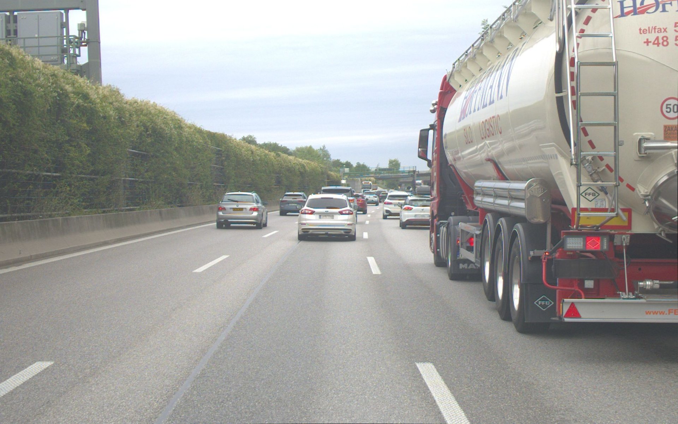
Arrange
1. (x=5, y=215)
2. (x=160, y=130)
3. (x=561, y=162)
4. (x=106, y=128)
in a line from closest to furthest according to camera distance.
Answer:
(x=561, y=162) → (x=5, y=215) → (x=106, y=128) → (x=160, y=130)

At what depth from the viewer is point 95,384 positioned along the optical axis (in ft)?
31.0

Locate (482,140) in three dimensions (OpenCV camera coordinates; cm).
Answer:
(214, -98, 1770)

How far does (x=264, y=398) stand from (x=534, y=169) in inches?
229

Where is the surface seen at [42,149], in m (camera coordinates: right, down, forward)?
(-7.00, -1.38, 28.77)

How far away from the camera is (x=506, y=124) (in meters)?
14.9

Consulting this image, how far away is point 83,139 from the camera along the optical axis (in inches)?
1316

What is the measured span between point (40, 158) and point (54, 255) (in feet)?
9.24

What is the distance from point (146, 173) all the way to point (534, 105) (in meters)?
32.0

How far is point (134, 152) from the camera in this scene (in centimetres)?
3897

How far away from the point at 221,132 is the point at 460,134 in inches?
1818

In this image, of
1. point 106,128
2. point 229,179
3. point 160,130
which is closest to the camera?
point 106,128

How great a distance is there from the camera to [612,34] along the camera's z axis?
9987 millimetres

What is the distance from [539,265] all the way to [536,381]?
2574 millimetres

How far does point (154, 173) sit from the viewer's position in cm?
4440

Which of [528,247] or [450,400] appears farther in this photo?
[528,247]

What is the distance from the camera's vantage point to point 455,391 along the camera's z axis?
9.42 meters

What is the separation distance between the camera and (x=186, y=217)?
4854 centimetres

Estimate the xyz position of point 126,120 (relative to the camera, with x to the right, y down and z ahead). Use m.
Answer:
(-6.54, -2.68, 37.56)

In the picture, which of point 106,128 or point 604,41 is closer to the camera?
point 604,41

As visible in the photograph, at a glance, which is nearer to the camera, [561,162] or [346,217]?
[561,162]

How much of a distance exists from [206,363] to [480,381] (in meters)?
2.45

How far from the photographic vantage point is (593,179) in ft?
34.8
